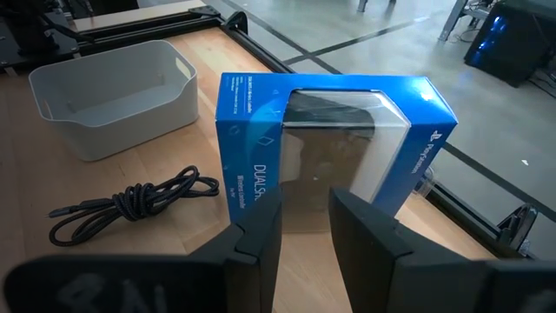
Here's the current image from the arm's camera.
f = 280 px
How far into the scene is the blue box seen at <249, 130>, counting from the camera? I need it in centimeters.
20.5 centimetres
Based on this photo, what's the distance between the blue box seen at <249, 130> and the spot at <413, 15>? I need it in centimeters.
382.2 centimetres
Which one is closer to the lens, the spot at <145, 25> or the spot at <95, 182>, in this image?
the spot at <95, 182>
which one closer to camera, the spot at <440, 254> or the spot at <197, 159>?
the spot at <440, 254>
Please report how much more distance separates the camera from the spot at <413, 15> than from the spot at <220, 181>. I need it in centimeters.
288.3 centimetres
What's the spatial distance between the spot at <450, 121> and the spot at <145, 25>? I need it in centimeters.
70.4 centimetres
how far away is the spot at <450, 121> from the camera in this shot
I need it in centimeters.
21.4 centimetres
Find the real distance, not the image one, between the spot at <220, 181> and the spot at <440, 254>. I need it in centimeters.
33.6 centimetres
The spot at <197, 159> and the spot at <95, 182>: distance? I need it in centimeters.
13.1 centimetres
